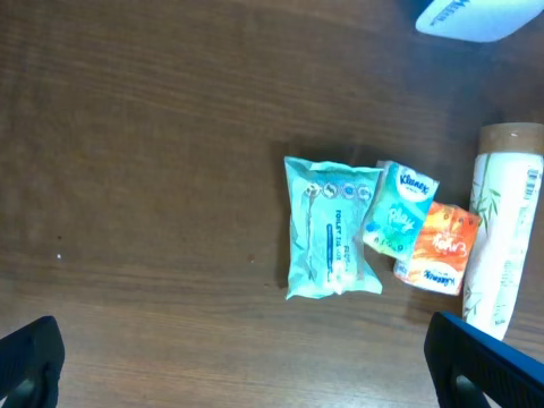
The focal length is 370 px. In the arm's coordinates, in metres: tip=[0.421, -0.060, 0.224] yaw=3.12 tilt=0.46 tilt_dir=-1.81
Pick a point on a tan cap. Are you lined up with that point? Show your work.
Tan cap: pixel (519, 137)
Spot straight below the gripper: (218, 240)
Gap right in the picture ~ 0.250 m
Gap up in the picture ~ 0.089 m
Picture right, in the arm's axes = (cos(yaw), sin(yaw)) = (cos(3.12), sin(3.12)) = (-1.000, 0.022)
Picture up, in the arm's axes = (-sin(yaw), cos(yaw)) = (-0.022, -1.000)
Move = gap right * picture right + gap up * picture up = 0.250 * (-1.000, 0.022) + 0.089 * (-0.022, -1.000) = (-0.252, -0.083) m
New position = tip + move = (0.421, -0.060) + (-0.252, -0.083) = (0.169, -0.143) m
Length of the move = sqrt((-0.252)**2 + (-0.083)**2) = 0.265 m
Lined up (within 0.02 m)? 0.265 >= 0.02, so no
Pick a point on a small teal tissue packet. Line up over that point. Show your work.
Small teal tissue packet: pixel (330, 186)
Spot straight below the gripper: (218, 240)
Gap right in the picture ~ 0.091 m
Gap up in the picture ~ 0.048 m
Picture right, in the arm's axes = (cos(yaw), sin(yaw)) = (cos(3.12), sin(3.12)) = (-1.000, 0.022)
Picture up, in the arm's axes = (-sin(yaw), cos(yaw)) = (-0.022, -1.000)
Move = gap right * picture right + gap up * picture up = 0.091 * (-1.000, 0.022) + 0.048 * (-0.022, -1.000) = (-0.092, -0.046) m
New position = tip + move = (0.421, -0.060) + (-0.092, -0.046) = (0.329, -0.106) m
Length of the move = sqrt((-0.092)**2 + (-0.046)**2) = 0.103 m
Lined up to begin with (within 0.02 m)? 0.103 >= 0.02, so no
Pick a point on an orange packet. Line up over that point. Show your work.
Orange packet: pixel (433, 271)
Spot straight below the gripper: (218, 240)
Gap right in the picture ~ 0.190 m
Gap up in the picture ~ -0.026 m
Picture right, in the arm's axes = (cos(yaw), sin(yaw)) = (cos(3.12), sin(3.12)) = (-1.000, 0.022)
Picture up, in the arm's axes = (-sin(yaw), cos(yaw)) = (-0.022, -1.000)
Move = gap right * picture right + gap up * picture up = 0.190 * (-1.000, 0.022) + (-0.026) * (-0.022, -1.000) = (-0.189, 0.030) m
New position = tip + move = (0.421, -0.060) + (-0.189, 0.030) = (0.232, -0.030) m
Length of the move = sqrt((-0.189)**2 + 0.030**2) = 0.191 m
Lined up to begin with (within 0.02 m)? 0.191 >= 0.02, so no
